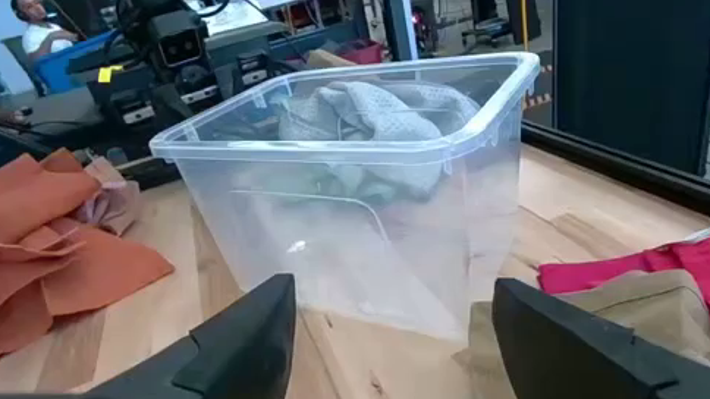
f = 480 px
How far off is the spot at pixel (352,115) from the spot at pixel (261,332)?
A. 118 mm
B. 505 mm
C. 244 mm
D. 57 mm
B. 505 mm
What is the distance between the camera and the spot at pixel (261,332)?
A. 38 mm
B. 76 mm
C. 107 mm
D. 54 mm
B. 76 mm
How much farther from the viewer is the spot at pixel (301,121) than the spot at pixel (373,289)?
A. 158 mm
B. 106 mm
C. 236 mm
C. 236 mm
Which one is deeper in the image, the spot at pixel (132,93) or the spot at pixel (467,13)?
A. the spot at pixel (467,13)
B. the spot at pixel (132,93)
A. the spot at pixel (467,13)
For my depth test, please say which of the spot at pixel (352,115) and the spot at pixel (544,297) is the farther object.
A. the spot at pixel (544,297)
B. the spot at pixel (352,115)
B. the spot at pixel (352,115)
